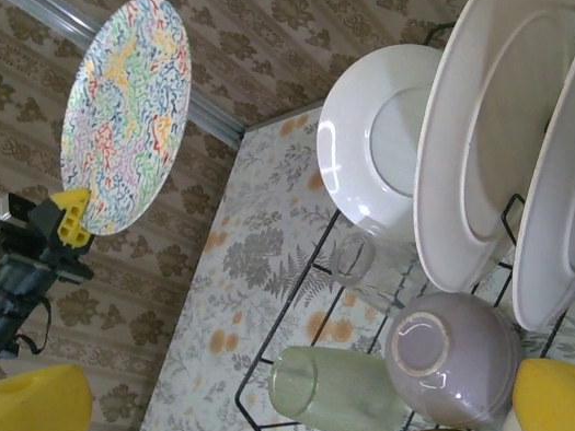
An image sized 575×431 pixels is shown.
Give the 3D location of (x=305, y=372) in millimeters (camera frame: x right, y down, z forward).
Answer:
(14, 127, 344)

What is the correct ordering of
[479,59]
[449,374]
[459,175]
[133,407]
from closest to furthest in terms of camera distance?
[479,59]
[459,175]
[449,374]
[133,407]

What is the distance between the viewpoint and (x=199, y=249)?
3.056ft

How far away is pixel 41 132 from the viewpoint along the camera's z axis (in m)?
0.74

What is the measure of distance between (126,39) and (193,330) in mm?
485

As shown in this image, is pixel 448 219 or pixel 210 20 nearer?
pixel 448 219

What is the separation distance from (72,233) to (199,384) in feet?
1.10

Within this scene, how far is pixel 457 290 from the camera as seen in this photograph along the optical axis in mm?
330

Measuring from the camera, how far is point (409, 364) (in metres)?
0.34

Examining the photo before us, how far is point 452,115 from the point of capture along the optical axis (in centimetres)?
24.1

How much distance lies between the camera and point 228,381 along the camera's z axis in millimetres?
626

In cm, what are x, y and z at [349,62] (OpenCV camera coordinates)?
(10.2, -25.0, 69.9)

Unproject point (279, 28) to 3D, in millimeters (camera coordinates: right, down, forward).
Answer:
(-12, -295, 678)

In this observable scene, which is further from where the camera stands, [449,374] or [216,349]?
[216,349]

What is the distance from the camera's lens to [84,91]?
1.718 ft

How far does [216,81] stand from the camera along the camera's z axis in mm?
858

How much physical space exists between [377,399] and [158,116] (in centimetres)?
33.3

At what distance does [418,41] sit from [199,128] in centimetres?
51.5

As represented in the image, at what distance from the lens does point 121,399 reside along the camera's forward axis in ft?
2.62

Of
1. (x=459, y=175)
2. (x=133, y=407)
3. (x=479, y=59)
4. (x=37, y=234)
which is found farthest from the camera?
(x=133, y=407)

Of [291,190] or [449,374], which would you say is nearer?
[449,374]

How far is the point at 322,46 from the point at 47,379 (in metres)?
0.68

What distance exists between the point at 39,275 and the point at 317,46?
0.51 metres
